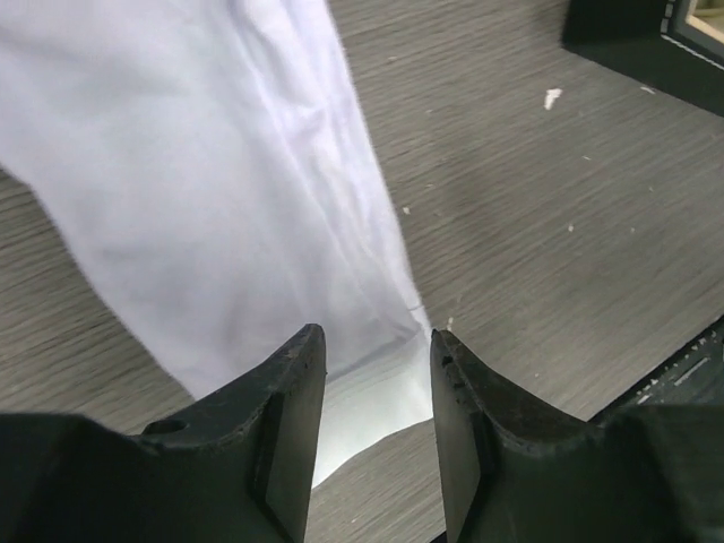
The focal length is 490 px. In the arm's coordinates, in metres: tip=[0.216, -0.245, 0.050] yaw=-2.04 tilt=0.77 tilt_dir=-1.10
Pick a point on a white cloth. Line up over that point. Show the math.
White cloth: at (165, 110)
Where the gripper would land: (349, 315)
Error right in the picture: about -0.050 m
Error up in the picture: about 0.065 m
Picture right, in the arm's axes = (cos(yaw), sin(yaw)) = (cos(-2.04), sin(-2.04)) = (-0.452, -0.892)
Picture up, in the arm's axes = (-sin(yaw), cos(yaw)) = (0.892, -0.452)
Move = error right * picture right + error up * picture up = -0.050 * (-0.452, -0.892) + 0.065 * (0.892, -0.452) = (0.081, 0.015) m
New position = tip + move = (0.216, -0.245) + (0.081, 0.015) = (0.297, -0.230) m
Distance to move = sqrt(0.081^2 + 0.015^2) = 0.082 m
Lined up already (within 0.02 m)? 0.082 >= 0.02, so no
